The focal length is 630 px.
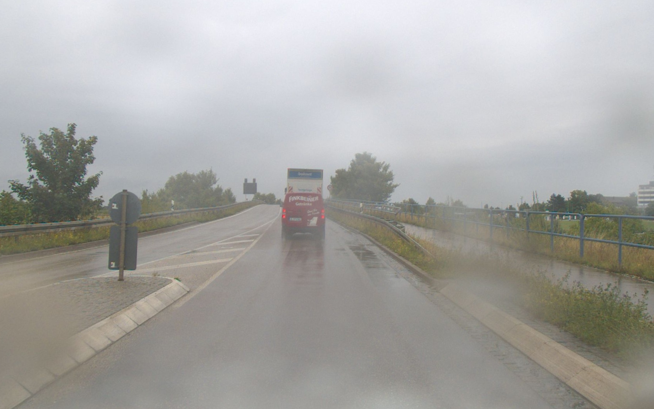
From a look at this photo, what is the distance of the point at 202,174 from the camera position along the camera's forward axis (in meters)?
78.4

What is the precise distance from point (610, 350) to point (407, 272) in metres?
8.82

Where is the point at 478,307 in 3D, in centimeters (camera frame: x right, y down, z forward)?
(228, 147, 942)

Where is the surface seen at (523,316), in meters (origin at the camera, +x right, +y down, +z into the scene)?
(2.64, 1.44, 8.44)

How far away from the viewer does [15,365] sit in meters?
5.42

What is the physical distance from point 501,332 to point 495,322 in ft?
1.26

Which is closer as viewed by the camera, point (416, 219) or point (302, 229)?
point (302, 229)

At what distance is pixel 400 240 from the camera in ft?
75.7

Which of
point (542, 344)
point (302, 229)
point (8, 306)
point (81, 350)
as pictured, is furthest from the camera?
point (302, 229)

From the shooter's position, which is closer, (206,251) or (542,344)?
(542,344)

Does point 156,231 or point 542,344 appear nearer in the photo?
point 542,344

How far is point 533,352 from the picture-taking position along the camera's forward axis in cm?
681

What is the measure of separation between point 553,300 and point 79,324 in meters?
5.90

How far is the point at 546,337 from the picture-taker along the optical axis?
6856 mm

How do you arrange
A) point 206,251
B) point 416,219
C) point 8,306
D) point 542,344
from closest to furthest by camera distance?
point 542,344 → point 8,306 → point 206,251 → point 416,219

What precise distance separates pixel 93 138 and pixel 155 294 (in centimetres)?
2464

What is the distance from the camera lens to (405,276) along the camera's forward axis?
46.4ft

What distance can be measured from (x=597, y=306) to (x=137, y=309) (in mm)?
5792

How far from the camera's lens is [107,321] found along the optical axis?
755 centimetres

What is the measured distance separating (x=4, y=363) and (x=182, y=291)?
540 cm

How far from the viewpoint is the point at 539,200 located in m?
19.4

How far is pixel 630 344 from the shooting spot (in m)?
5.95

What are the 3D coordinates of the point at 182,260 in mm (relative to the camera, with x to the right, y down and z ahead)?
(-4067, 1498, 17640)
